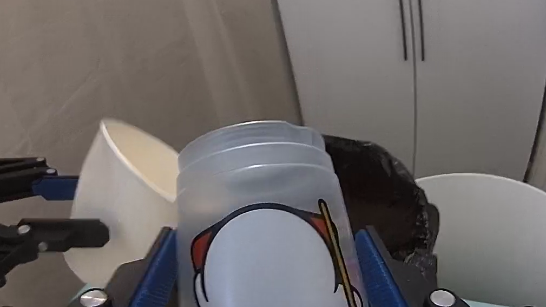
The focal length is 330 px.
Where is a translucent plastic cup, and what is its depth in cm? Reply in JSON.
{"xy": [264, 222], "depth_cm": 9.3}
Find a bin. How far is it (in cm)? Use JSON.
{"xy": [378, 168], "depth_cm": 27.5}
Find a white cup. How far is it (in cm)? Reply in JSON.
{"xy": [113, 190], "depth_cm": 17.0}
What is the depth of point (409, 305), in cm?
7.3
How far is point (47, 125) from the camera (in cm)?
56.6
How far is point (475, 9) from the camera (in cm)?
82.8
